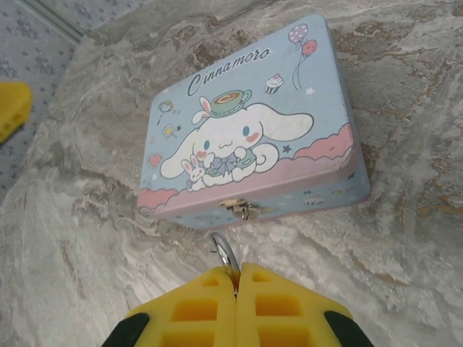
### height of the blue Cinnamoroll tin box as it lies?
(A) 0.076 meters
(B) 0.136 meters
A

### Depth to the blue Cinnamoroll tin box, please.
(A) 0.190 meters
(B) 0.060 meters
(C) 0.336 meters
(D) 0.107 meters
A

